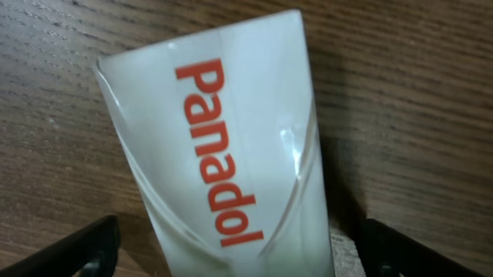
Q1. Which way is the white printed packet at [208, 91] from the hand, and how far along each of the hand's axes?
A1. The displacement from the fingertips to the white printed packet in the end-effector frame is 8 mm to the left, 57 mm up and 14 mm back.

